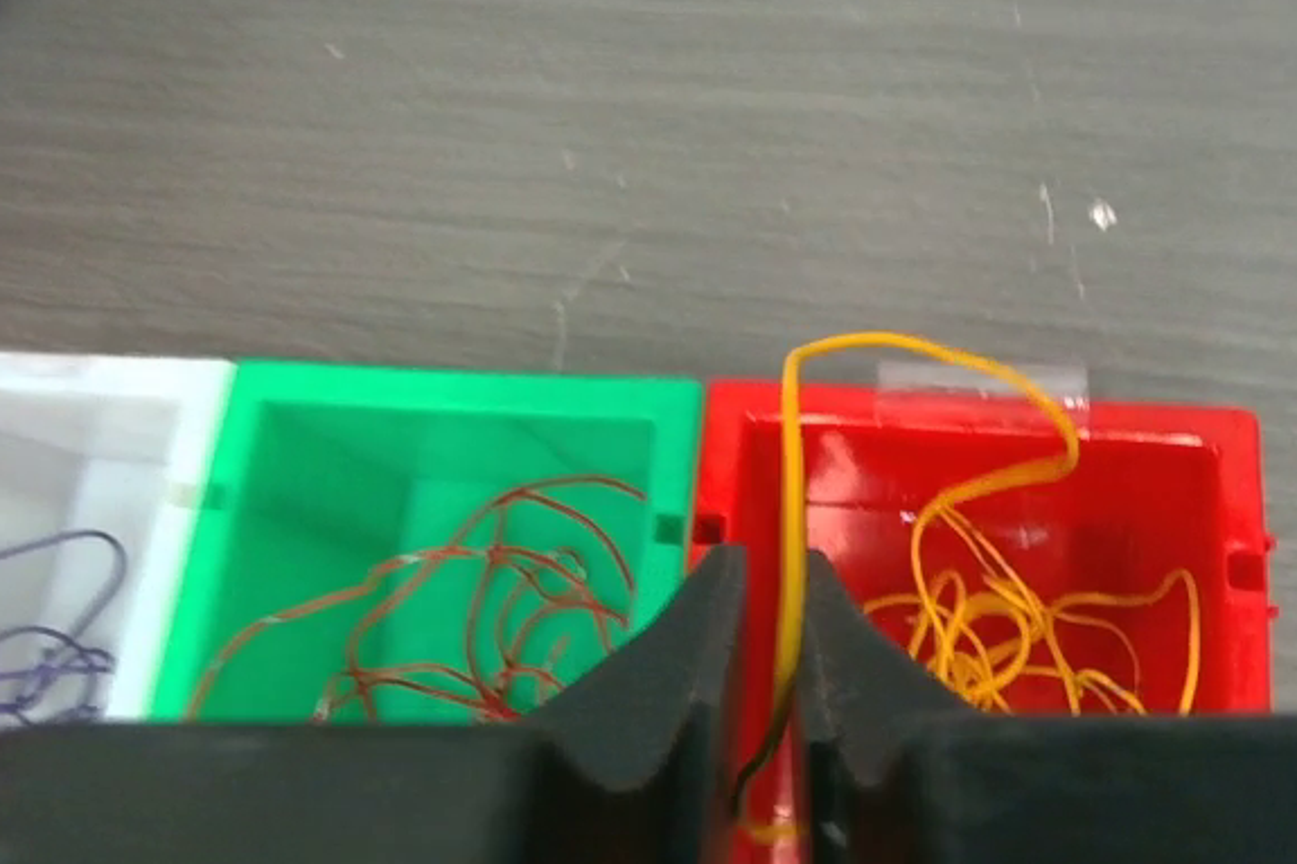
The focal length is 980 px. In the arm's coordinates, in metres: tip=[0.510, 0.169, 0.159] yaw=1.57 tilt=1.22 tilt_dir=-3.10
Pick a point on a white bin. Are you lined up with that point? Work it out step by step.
White bin: pixel (5, 447)
Where the gripper would land if it went straight down: (830, 674)
Offset right in the image ~ -0.249 m
Offset up in the image ~ 0.068 m
Image right, in the arm's axes = (cos(yaw), sin(yaw)) = (cos(1.57), sin(1.57)) = (0.001, 1.000)
Image up, in the arm's axes = (-sin(yaw), cos(yaw)) = (-1.000, 0.001)
Move = offset right * image right + offset up * image up = -0.249 * (0.001, 1.000) + 0.068 * (-1.000, 0.001) = (-0.068, -0.249) m
Target = tip + move = (0.510, 0.169) + (-0.068, -0.249) = (0.442, -0.080) m
Distance to move = sqrt((-0.068)**2 + (-0.249)**2) = 0.258 m
Lined up (within 0.02 m)? 0.258 >= 0.02, so no
